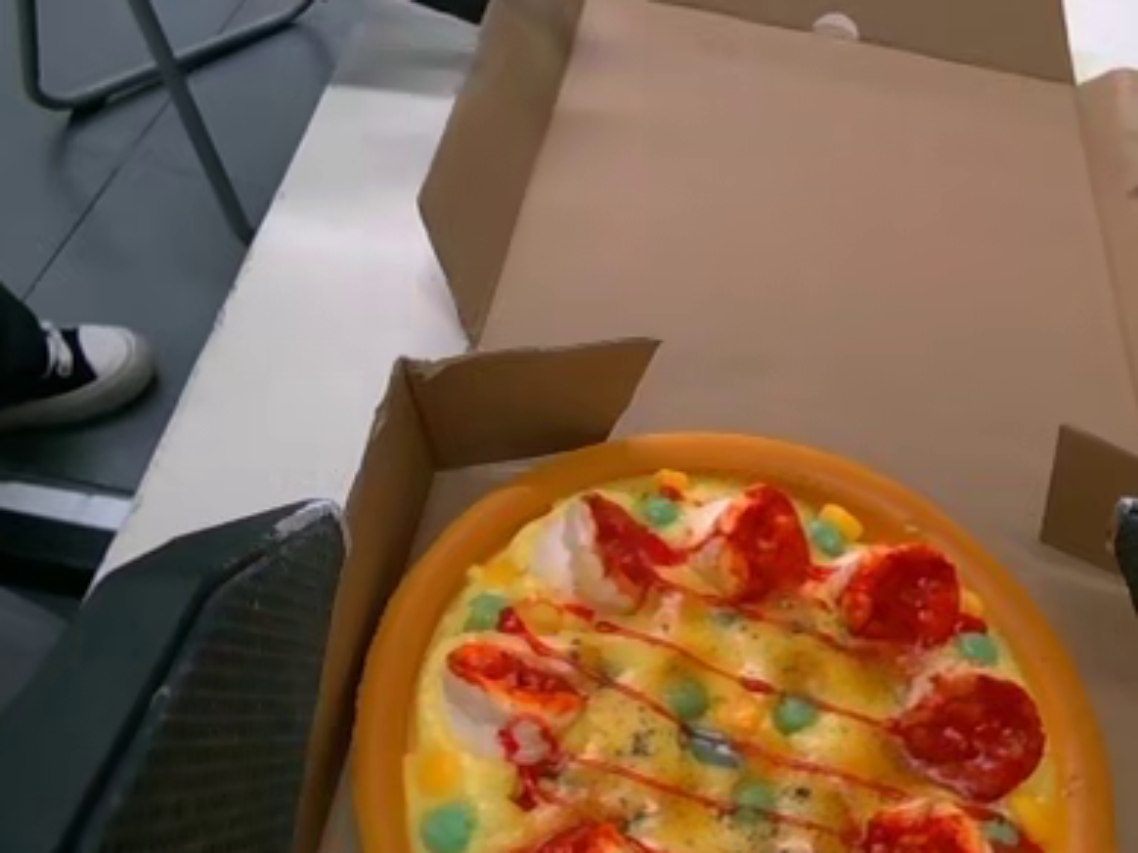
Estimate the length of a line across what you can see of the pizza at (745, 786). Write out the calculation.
True span ≈ 14.8 cm
Edges: (394, 713), (1058, 852)
Apparent span = √((1058 − 394)² + (852 − 713)²) = 678 px
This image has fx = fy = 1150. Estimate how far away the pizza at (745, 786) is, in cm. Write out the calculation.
Depth = focal length × true span ÷ apparent span = 1150 × 14.8 ÷ 678 = 25.1 cm
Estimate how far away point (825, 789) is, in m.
0.249
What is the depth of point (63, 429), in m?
1.108
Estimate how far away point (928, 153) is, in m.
0.435
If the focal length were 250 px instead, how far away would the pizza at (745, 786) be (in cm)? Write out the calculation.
Depth = focal length × true span ÷ apparent span = 250 × 14.8 ÷ 678 = 5.5 cm
